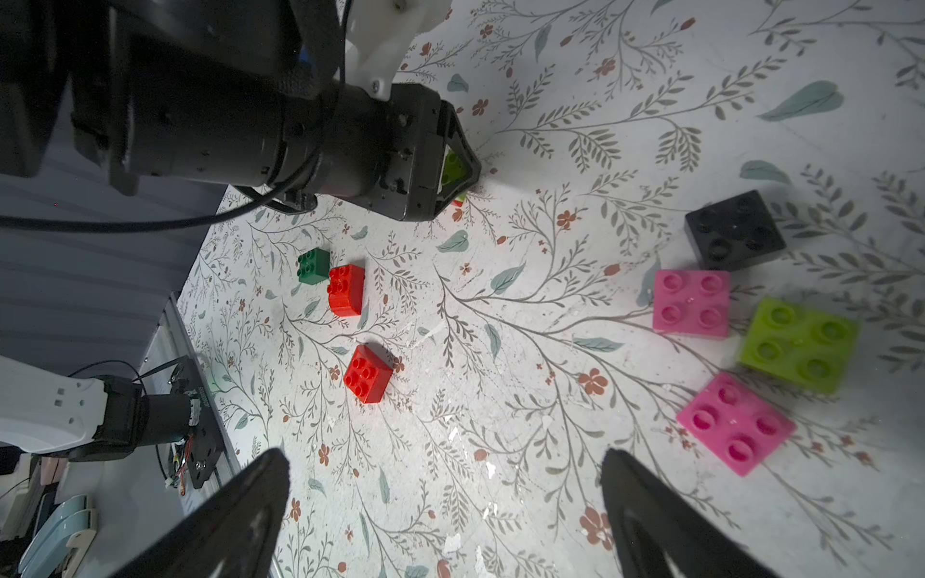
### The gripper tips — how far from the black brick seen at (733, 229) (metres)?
0.180 m

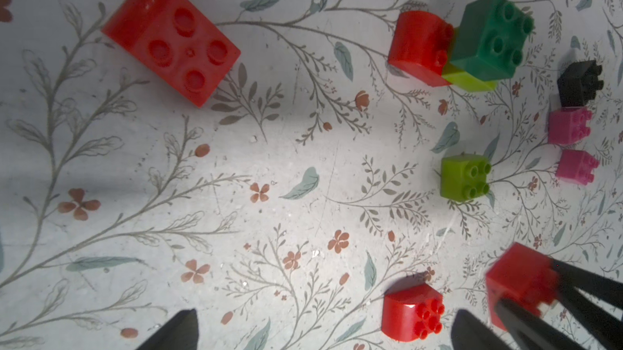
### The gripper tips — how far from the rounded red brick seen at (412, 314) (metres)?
0.146 m

